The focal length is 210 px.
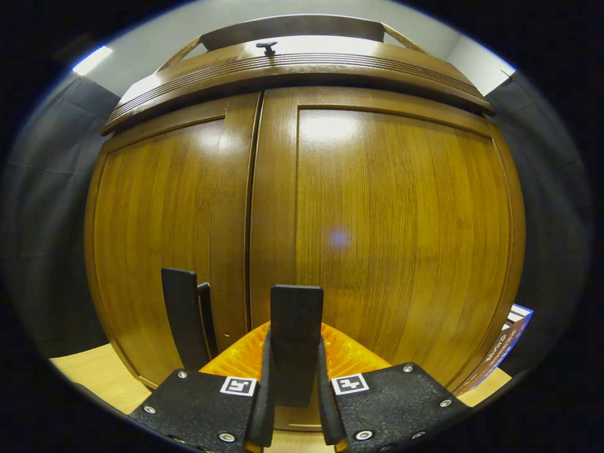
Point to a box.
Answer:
(502,343)

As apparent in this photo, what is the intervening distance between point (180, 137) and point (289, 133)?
11.6cm

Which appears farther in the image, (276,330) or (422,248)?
(422,248)

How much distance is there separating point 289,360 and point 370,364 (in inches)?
2.13

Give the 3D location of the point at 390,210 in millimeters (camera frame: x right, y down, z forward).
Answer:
(67, -14, 142)

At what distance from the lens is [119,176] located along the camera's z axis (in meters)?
0.165

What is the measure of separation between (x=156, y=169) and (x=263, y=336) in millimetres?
201

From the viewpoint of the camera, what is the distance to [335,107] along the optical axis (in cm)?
14.6

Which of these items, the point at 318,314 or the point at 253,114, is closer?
the point at 318,314

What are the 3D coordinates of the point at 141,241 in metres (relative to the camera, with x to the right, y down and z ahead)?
(-0.163, 0.016, 0.158)

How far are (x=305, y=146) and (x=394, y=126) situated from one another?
8.3 centimetres

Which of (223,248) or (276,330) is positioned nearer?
(276,330)

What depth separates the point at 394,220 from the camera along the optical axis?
14.2cm

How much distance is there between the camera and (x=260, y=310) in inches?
5.59

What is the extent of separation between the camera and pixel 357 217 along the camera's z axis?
143 millimetres

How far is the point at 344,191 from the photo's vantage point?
0.475 feet

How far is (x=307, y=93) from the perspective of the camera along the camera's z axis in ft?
0.487

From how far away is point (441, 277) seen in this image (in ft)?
0.449
